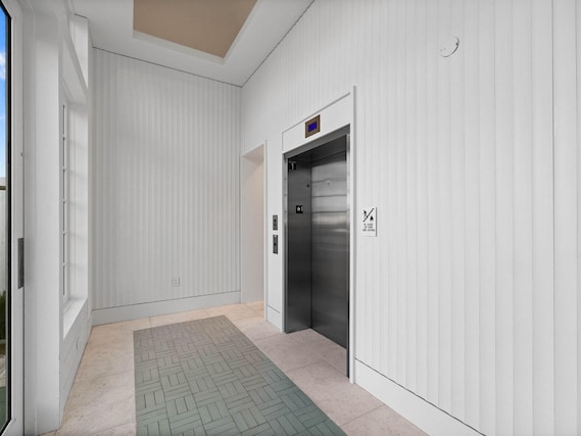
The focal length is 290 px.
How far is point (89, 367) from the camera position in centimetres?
262

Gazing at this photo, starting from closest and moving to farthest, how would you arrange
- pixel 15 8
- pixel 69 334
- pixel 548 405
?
1. pixel 548 405
2. pixel 15 8
3. pixel 69 334

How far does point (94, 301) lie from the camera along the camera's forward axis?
370 cm

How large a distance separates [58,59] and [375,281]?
269 cm

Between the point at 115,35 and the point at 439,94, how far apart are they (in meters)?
3.74

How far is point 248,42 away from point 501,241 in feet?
11.4

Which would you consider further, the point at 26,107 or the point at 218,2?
the point at 218,2

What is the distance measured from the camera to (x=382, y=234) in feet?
7.02

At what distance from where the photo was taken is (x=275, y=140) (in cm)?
368

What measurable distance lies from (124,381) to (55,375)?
0.66 m

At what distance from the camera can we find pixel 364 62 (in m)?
2.29

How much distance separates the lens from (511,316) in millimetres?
1423

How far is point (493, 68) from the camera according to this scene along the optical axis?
1482 mm

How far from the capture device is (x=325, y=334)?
3387mm

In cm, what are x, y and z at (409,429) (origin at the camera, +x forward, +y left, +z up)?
(185, -76, -134)

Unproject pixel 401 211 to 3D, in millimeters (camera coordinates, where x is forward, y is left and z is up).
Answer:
(1987, -760, 42)

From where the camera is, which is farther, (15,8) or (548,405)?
(15,8)

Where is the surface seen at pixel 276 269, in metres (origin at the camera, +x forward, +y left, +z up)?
(3.67, 0.18, -0.65)

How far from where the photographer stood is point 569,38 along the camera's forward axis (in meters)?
1.24

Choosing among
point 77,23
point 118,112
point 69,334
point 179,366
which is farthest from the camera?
point 118,112

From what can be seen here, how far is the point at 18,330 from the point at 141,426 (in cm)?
96

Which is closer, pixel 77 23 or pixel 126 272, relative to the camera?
pixel 77 23

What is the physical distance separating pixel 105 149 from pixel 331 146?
2945 mm
